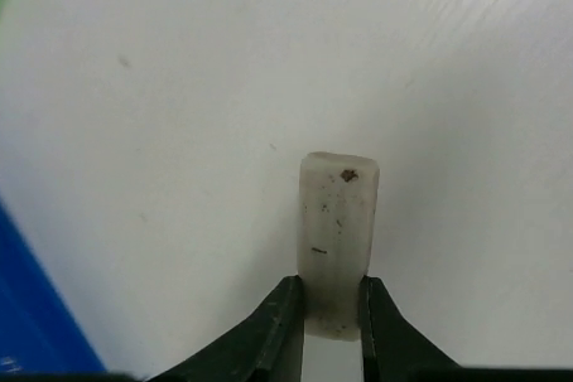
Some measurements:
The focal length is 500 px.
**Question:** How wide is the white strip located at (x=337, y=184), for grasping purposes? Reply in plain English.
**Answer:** Measured across, the white strip located at (x=337, y=184) comes to 0.8 inches.

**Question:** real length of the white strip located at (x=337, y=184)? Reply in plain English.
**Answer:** Judging from the image, the white strip located at (x=337, y=184) is about 2.1 inches long.

